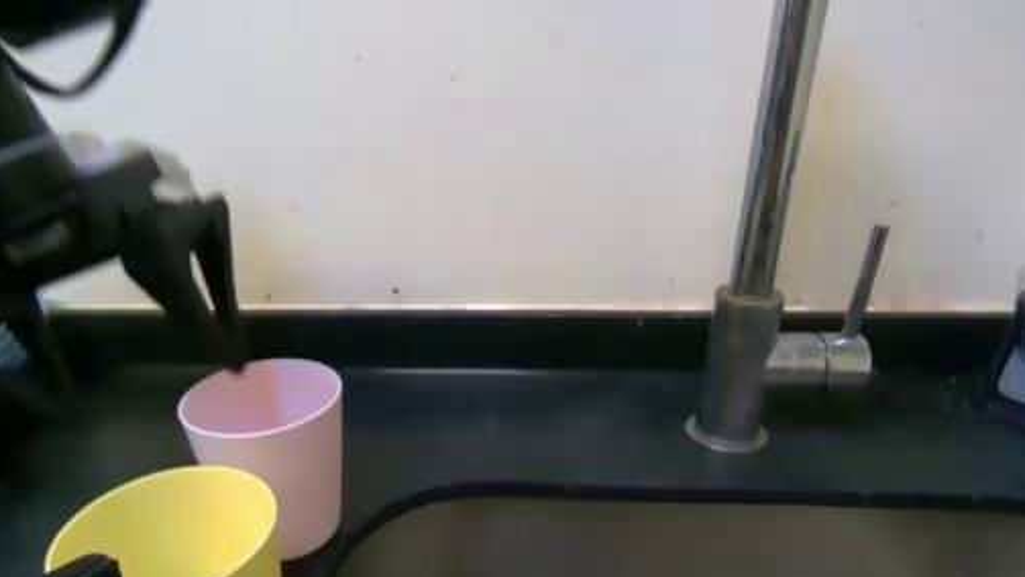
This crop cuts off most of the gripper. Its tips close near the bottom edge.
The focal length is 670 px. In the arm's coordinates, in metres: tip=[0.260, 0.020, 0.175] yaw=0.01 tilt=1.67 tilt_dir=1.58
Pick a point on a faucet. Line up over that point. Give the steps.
Faucet: pixel (775, 243)
Spot straight below the gripper: below the image
Offset right in the image: about 0.143 m
Offset up in the image: about 0.263 m
Image right, in the arm's axes = (cos(yaw), sin(yaw)) = (cos(0.01), sin(0.01)) = (1.000, 0.010)
Image up, in the arm's axes = (-sin(yaw), cos(yaw)) = (-0.010, 1.000)
Move = offset right * image right + offset up * image up = 0.143 * (1.000, 0.010) + 0.263 * (-0.010, 1.000) = (0.140, 0.264) m
Target = tip + move = (0.260, 0.020) + (0.140, 0.264) = (0.400, 0.284) m
Distance to move = sqrt(0.140^2 + 0.264^2) = 0.299 m
Lined up before moving (within 0.02 m)? 0.299 >= 0.02, so no
